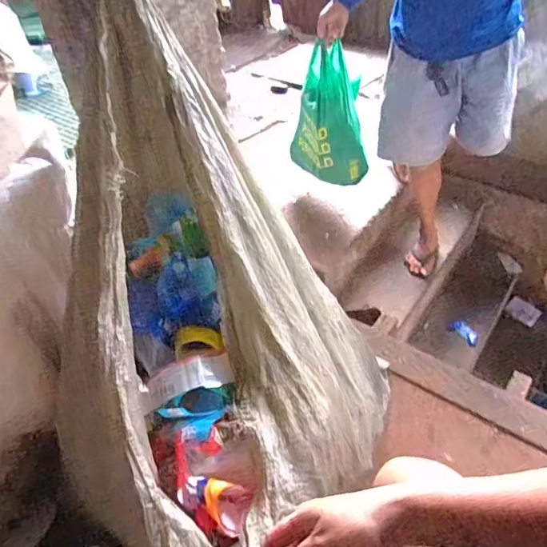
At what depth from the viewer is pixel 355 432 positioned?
0.793 metres

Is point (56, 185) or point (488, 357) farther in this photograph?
point (488, 357)

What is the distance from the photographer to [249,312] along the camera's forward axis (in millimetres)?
620

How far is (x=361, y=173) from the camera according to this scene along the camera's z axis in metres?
1.581

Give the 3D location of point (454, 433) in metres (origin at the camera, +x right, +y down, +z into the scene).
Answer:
(0.424, 0.374, 1.109)

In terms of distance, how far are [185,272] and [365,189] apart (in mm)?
1291

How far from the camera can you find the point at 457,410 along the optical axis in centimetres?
115.1

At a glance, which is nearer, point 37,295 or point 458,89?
point 37,295

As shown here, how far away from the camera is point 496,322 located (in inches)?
87.39

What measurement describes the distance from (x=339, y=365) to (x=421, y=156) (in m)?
1.033

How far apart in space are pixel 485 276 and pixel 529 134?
2.115ft

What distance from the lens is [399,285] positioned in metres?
1.727

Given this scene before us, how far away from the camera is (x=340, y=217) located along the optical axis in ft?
5.561

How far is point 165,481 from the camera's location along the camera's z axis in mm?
583

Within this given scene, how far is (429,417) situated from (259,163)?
57.80 inches

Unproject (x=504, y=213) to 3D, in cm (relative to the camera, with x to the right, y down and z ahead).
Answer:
(99.0, -25.9, 203.1)

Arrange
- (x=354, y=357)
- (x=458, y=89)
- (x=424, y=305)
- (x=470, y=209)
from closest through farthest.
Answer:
(x=354, y=357)
(x=458, y=89)
(x=424, y=305)
(x=470, y=209)

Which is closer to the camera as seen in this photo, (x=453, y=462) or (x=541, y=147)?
(x=453, y=462)

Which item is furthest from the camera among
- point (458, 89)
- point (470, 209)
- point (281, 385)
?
point (470, 209)

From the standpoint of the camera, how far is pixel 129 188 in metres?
0.885

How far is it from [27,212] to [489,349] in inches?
83.48

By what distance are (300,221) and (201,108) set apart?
103.2 cm

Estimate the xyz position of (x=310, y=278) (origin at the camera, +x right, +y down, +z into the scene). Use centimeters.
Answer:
(6.5, 0.9, 82.1)
